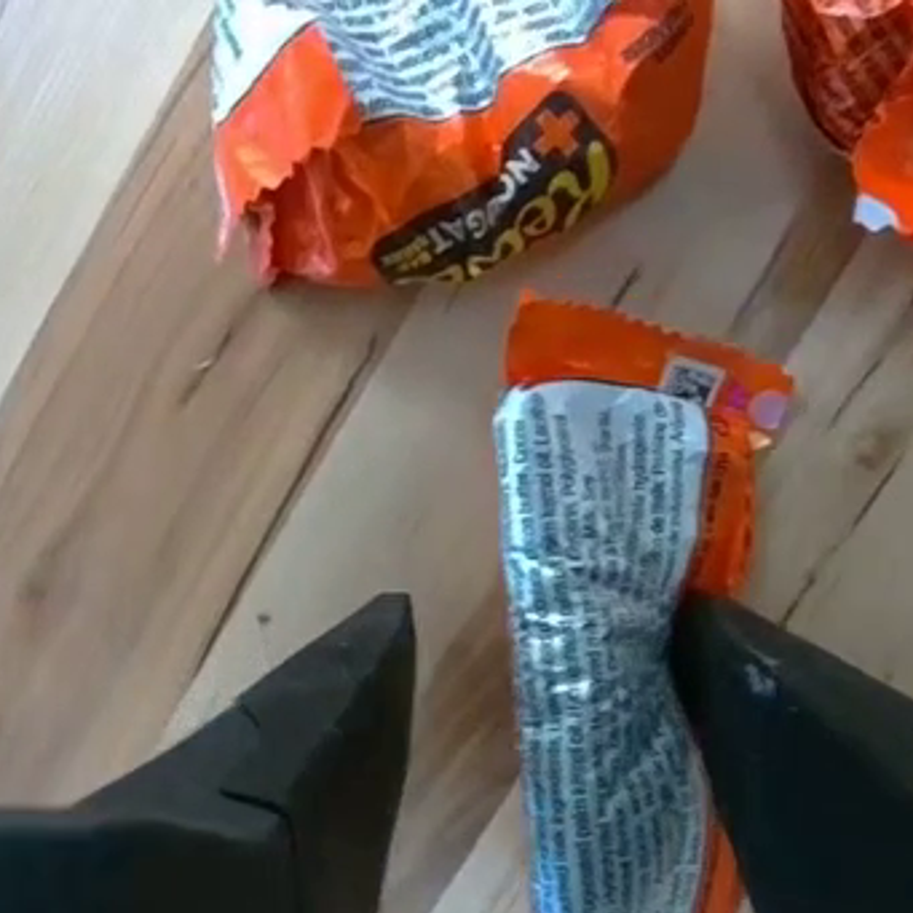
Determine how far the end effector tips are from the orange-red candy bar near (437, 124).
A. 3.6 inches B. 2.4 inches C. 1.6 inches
B

